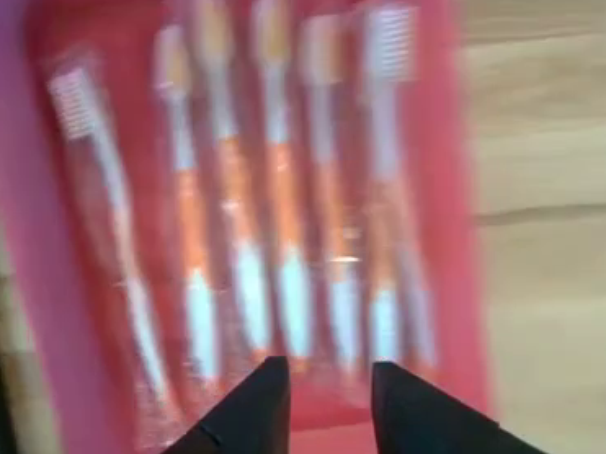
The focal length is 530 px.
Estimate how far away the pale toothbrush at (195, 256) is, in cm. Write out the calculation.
Physical size ~ 18.6 cm
Edge pixels: (167, 26), (213, 396)
Size in the image = sqrt((213 - 167)**2 + (396 - 26)**2) = 373 px
Depth = focal length * physical size / size in the image = 530 * 18.6 / 373 = 26.4 cm
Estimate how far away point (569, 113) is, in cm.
25.9
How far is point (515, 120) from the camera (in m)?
0.26
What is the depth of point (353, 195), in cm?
26.5
